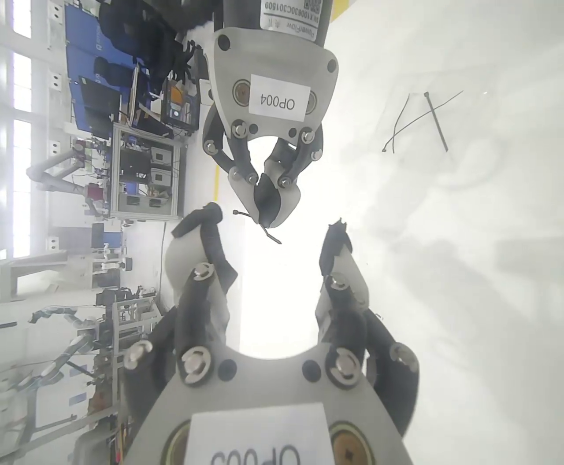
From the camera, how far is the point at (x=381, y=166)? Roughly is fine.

~30 cm

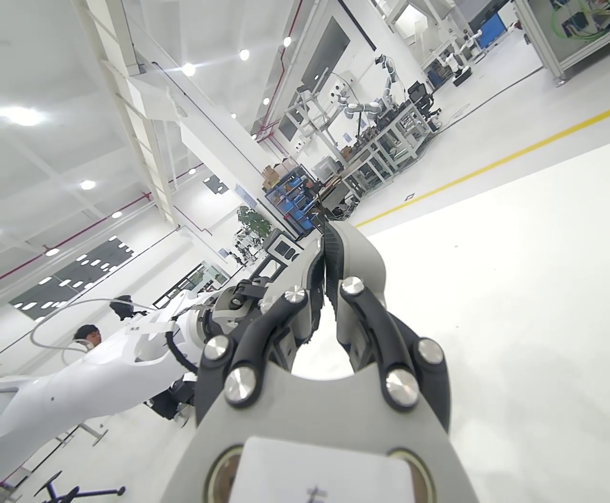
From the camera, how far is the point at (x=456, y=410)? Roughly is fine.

~23 cm

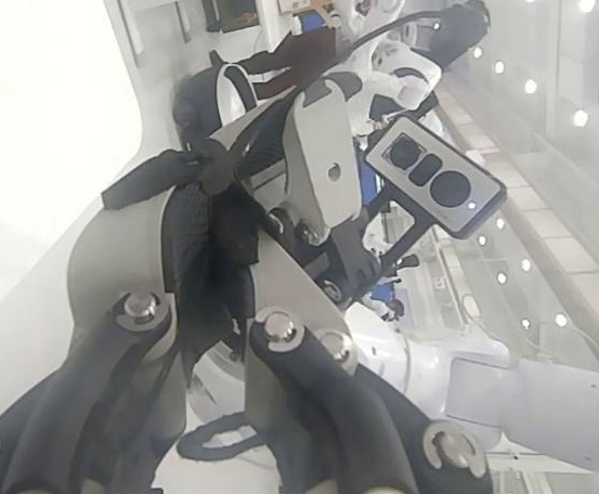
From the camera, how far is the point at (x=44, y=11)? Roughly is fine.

~37 cm

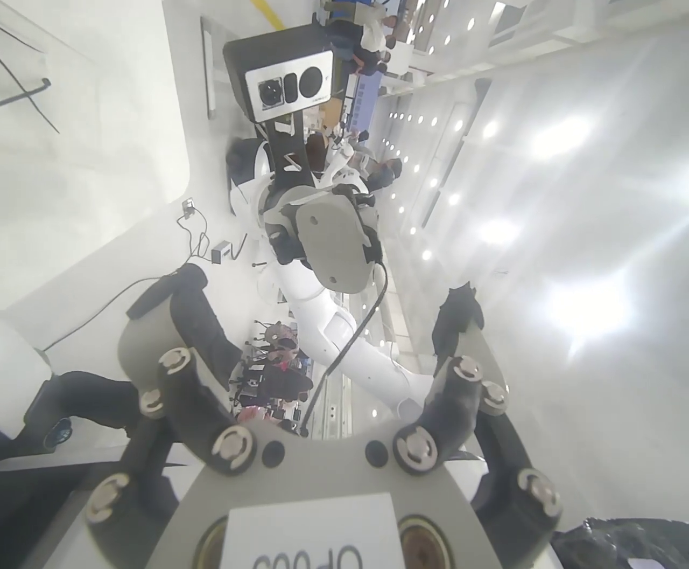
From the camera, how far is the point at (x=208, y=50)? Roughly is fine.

~142 cm

